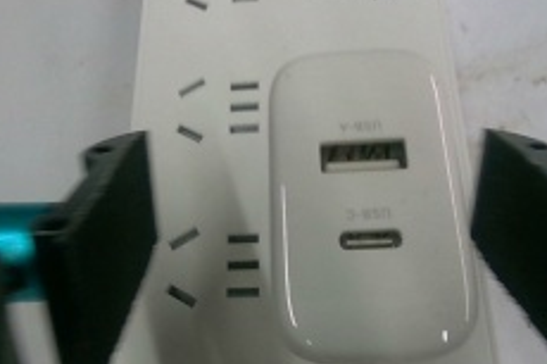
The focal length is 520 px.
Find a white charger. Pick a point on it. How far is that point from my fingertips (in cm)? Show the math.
Where the fingertips would meet: pixel (314, 224), depth ≈ 11.2 cm
White charger: pixel (369, 205), depth ≈ 12.3 cm
Ahead = object depth − fingertip depth = 12.3 − 11.2 = 1.1 cm
Right of the fingertips ≈ 1.4 cm
Down from the fingertips ≈ -0.4 cm
Straight-line distance = √(ahead² + right² + down²) = √(1.1² + 1.4² + (-0.4)²) = 1.8 cm
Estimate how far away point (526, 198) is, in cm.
8.6
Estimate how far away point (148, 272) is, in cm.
12.3
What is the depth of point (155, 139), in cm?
13.5
